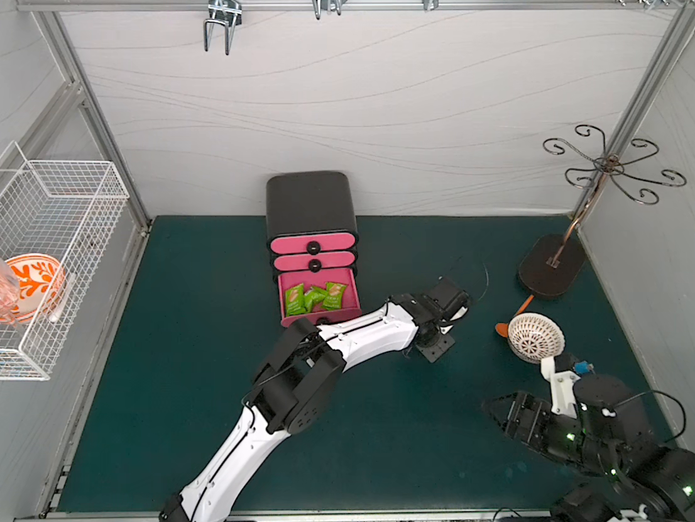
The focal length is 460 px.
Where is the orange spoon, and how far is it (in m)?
(501, 327), 1.011 m
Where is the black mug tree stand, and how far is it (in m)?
(553, 263), 1.122 m
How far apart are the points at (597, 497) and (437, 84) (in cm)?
80.5
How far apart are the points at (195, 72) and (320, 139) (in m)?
0.314
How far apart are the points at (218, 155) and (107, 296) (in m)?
0.436
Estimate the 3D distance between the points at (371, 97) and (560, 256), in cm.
58.4
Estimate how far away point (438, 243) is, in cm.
116.2
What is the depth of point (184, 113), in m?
1.036
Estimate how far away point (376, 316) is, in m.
0.692
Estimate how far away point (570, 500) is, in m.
0.683
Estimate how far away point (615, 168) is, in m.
0.883
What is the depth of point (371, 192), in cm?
122.7
